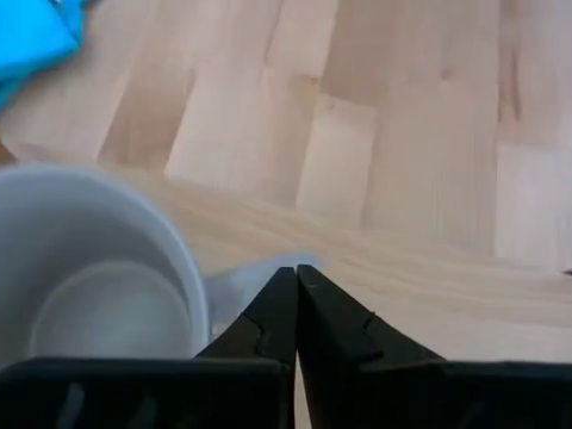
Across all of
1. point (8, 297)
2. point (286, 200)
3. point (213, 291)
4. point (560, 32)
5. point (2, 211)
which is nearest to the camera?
point (2, 211)

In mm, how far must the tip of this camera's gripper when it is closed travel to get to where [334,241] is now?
112

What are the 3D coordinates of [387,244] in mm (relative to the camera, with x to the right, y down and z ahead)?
(57, 17, 223)

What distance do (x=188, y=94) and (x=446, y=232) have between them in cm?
21.0

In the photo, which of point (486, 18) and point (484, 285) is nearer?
point (484, 285)

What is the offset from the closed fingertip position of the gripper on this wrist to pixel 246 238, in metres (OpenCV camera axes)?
(-0.025, -0.007, 0.101)

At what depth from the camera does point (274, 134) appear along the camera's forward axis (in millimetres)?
283

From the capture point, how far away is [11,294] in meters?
0.152

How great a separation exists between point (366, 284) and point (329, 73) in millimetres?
179

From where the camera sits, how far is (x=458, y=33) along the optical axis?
34.0cm

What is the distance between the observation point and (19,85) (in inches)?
10.17

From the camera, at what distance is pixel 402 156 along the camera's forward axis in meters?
0.290

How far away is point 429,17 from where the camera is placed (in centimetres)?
34.3

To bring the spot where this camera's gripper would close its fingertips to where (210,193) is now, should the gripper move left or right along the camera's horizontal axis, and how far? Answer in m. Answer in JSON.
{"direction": "left", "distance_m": 0.046}

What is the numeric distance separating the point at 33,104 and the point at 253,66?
165mm

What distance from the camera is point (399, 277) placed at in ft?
0.712

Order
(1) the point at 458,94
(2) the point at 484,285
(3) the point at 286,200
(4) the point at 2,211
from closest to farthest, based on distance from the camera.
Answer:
(4) the point at 2,211, (2) the point at 484,285, (3) the point at 286,200, (1) the point at 458,94

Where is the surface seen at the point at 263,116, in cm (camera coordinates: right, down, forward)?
(-1.7, -7.3, 28.7)

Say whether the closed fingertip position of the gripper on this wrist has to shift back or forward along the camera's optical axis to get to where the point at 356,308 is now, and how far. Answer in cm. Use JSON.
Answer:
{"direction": "back", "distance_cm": 3.2}

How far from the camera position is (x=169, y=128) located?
0.273 meters

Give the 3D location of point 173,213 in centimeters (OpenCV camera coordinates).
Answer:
(-6.2, 0.0, 20.9)

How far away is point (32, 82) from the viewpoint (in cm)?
27.2

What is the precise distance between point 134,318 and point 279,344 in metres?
0.145

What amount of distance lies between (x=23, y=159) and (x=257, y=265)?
0.143 m

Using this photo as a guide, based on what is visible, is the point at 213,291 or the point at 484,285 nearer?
the point at 213,291

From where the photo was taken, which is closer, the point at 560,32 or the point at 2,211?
the point at 2,211

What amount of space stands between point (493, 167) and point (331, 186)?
0.414 feet
